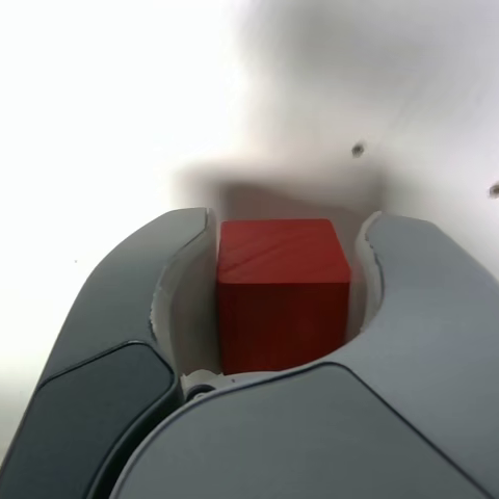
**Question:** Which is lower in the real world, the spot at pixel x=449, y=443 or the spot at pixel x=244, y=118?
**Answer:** The spot at pixel x=244, y=118.

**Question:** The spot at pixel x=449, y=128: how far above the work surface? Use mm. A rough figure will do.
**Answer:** Roughly 0 millimetres.

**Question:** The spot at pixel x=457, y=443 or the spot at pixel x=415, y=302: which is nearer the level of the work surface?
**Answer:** The spot at pixel x=415, y=302.

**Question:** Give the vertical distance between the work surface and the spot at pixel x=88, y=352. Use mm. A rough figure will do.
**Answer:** Roughly 107 millimetres.

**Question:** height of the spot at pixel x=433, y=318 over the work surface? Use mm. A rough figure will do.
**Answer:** Roughly 100 millimetres.

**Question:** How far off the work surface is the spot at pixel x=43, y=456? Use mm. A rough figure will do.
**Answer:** Roughly 126 millimetres.

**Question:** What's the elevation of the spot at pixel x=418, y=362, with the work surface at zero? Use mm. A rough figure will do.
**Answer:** Roughly 110 millimetres.

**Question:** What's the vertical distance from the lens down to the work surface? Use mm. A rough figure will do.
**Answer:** Roughly 155 millimetres.

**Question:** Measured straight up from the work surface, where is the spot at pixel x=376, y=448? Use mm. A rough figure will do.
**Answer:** Roughly 124 millimetres.

